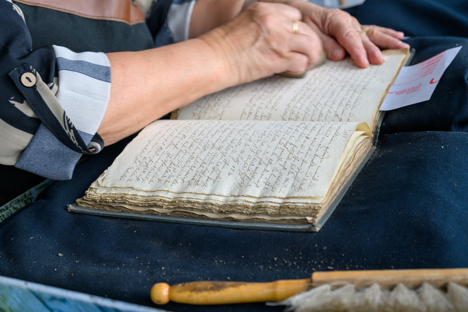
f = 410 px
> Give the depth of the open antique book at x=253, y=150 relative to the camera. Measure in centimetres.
The camera is 42.0 cm from the open antique book at x=253, y=150.
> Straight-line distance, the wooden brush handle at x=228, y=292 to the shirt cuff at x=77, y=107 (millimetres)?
Estimated: 252 mm.
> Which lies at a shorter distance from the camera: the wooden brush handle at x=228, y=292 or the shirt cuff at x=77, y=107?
The wooden brush handle is nearer the lens.
